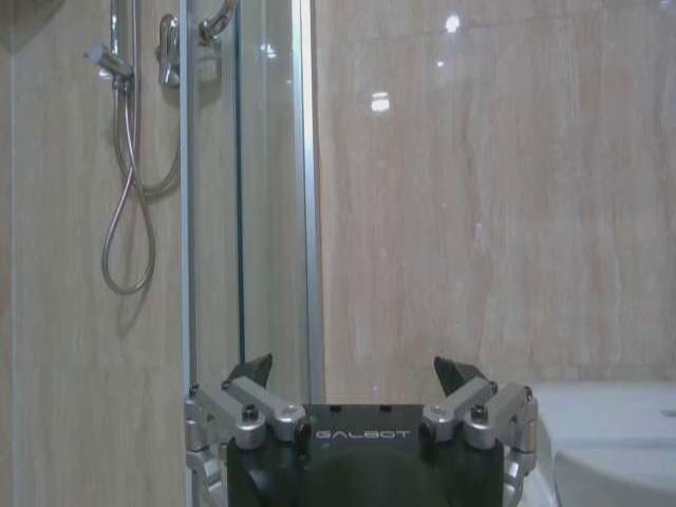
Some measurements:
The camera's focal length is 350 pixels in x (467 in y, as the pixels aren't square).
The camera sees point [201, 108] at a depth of 42.9 cm.
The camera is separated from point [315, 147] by 83.3 cm.
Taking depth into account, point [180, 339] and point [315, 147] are 50.0 cm apart.
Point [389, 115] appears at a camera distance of 83.7 cm.
